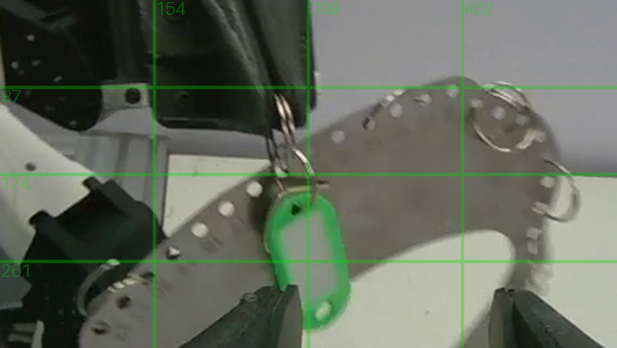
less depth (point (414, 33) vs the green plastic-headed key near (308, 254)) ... green plastic-headed key near (308, 254)
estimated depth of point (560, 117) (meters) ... 0.835
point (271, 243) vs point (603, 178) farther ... point (603, 178)
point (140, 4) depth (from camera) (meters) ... 0.252
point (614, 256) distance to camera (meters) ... 0.753
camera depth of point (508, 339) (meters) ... 0.124
